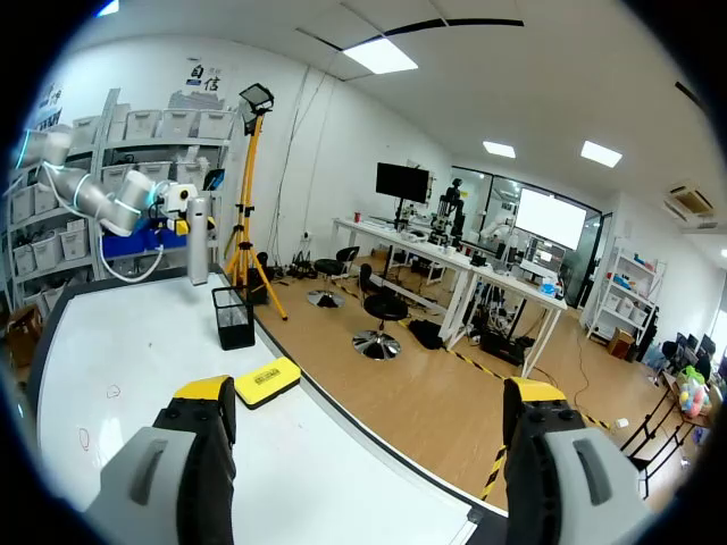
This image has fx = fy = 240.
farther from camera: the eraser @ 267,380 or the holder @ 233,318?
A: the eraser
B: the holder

B

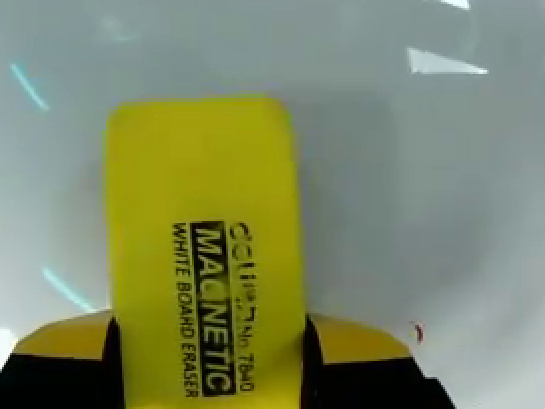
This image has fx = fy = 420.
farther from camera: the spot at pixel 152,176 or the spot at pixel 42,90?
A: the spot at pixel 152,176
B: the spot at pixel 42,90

B

